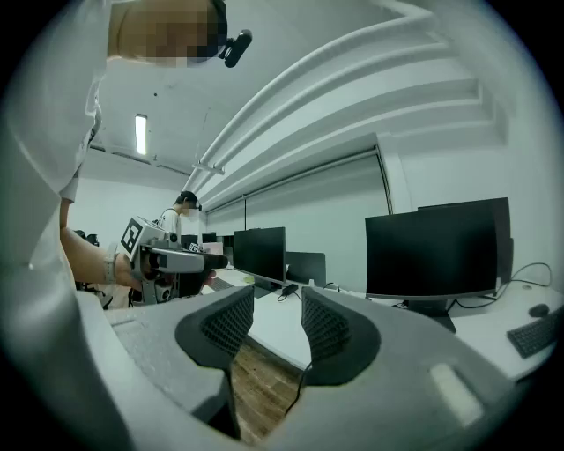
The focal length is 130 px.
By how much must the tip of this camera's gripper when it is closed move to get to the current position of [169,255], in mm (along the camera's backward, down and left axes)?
(-41, -12, 143)

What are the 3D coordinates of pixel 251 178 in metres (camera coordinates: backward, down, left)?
(-1.633, -0.591, 0.374)

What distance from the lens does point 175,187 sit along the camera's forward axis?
346.9 centimetres

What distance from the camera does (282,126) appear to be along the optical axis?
1172 mm

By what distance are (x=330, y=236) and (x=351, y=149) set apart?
0.760 metres

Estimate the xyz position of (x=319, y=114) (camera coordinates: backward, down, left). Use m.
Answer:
(-0.890, -0.911, -0.318)

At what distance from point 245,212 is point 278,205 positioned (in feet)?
2.409

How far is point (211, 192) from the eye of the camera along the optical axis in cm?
248.6

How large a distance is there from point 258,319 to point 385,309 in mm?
642

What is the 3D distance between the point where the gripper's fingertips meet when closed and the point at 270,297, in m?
0.790

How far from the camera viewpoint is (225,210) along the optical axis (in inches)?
103.55

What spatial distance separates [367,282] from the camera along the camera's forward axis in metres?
0.457

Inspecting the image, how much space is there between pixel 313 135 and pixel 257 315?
1.394 meters

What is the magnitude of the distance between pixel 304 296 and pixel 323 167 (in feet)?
4.232

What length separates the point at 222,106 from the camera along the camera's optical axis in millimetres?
1723

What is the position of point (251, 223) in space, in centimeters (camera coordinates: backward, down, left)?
(-194.6, -1.8, 43.3)

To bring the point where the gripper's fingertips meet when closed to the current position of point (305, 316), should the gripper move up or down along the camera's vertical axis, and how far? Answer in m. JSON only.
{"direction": "down", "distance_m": 0.020}

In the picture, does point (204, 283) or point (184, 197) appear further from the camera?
point (184, 197)

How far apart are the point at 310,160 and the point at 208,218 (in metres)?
3.209

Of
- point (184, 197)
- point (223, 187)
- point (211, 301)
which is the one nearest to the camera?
point (211, 301)

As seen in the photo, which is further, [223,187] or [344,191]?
[223,187]

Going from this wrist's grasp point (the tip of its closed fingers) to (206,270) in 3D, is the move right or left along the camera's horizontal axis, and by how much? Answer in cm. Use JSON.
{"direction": "left", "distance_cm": 12.6}

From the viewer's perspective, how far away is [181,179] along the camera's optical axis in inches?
142.40

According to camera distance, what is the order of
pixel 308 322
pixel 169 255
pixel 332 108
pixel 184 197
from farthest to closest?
pixel 184 197 > pixel 332 108 > pixel 169 255 > pixel 308 322

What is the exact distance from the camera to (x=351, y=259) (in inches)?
39.25

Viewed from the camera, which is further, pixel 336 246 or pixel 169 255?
pixel 336 246

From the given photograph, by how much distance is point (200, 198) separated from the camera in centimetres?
289.4
